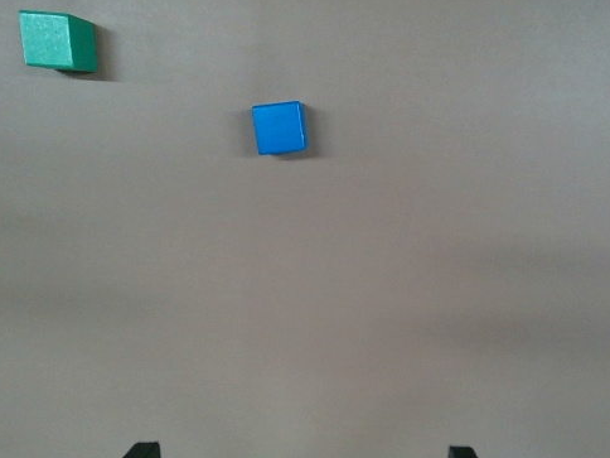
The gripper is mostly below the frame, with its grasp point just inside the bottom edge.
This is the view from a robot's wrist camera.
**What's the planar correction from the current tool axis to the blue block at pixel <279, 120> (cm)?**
Left 5.1 cm; up 18.3 cm.

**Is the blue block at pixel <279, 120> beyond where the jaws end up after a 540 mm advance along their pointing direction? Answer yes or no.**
No.

